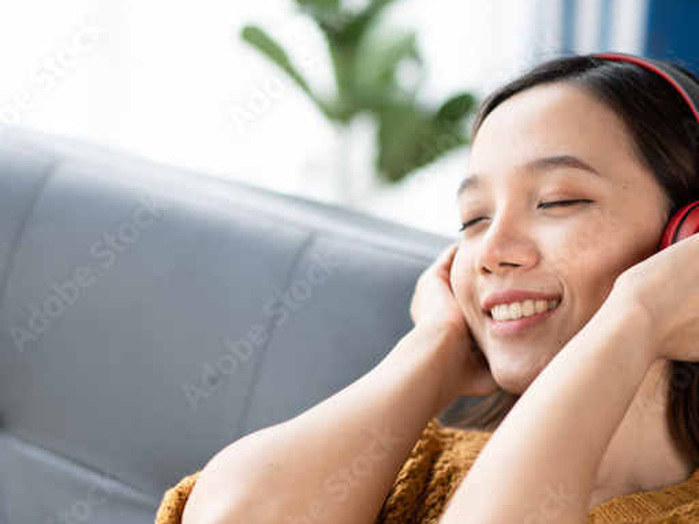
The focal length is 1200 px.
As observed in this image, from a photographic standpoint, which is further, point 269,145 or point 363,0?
point 269,145

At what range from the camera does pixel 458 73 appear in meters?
3.53

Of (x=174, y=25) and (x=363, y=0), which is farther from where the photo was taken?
(x=174, y=25)

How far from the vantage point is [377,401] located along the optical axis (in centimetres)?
108

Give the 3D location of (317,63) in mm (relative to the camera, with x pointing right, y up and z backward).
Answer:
(-85, 534, -3278)

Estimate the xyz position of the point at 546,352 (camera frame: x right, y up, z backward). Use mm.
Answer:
(174, -80, -1051)

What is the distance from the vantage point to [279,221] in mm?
1388

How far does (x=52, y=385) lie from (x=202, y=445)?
0.23 metres

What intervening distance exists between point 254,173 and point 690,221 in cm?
245

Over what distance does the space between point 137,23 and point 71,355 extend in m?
1.83

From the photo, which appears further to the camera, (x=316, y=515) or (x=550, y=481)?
(x=316, y=515)

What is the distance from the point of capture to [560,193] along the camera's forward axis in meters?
1.05

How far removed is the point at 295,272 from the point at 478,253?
1.05 feet

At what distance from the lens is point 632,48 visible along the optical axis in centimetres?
274

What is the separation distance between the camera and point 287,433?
1.08 meters

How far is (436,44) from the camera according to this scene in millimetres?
3555

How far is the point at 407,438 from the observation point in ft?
3.53

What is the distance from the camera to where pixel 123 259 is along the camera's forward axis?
1437mm

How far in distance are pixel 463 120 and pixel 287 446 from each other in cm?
168

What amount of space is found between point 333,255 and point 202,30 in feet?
6.49

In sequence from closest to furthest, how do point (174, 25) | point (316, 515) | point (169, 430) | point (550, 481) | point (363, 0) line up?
point (550, 481) → point (316, 515) → point (169, 430) → point (363, 0) → point (174, 25)

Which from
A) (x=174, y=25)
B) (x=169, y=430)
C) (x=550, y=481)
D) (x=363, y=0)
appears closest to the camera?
(x=550, y=481)

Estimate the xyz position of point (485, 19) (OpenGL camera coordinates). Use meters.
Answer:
(0.38, 0.68, -3.42)
